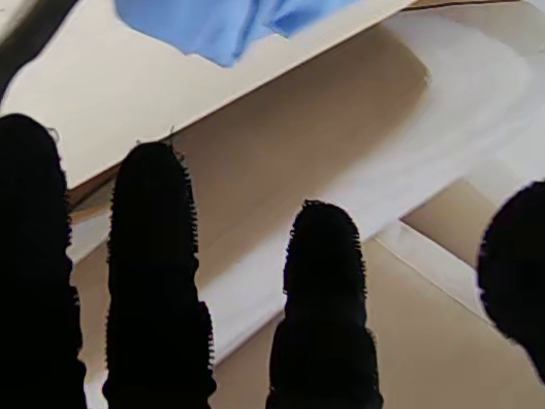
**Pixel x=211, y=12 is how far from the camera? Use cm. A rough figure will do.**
17

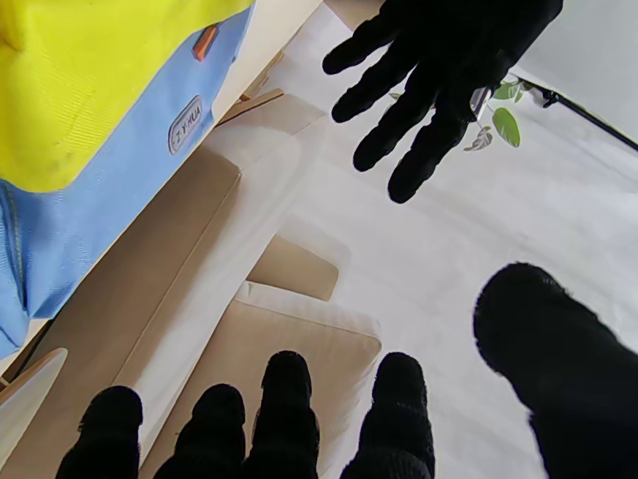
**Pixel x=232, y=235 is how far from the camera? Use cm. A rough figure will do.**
59

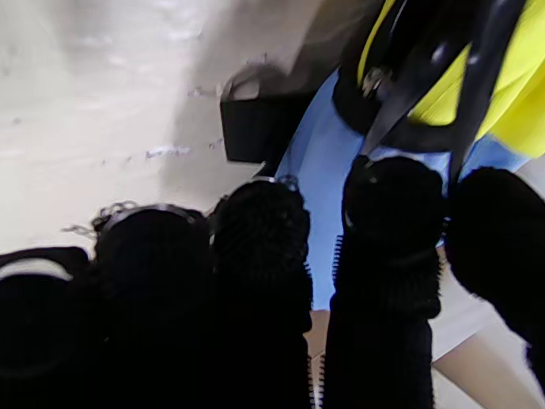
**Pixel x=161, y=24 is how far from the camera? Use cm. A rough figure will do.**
14

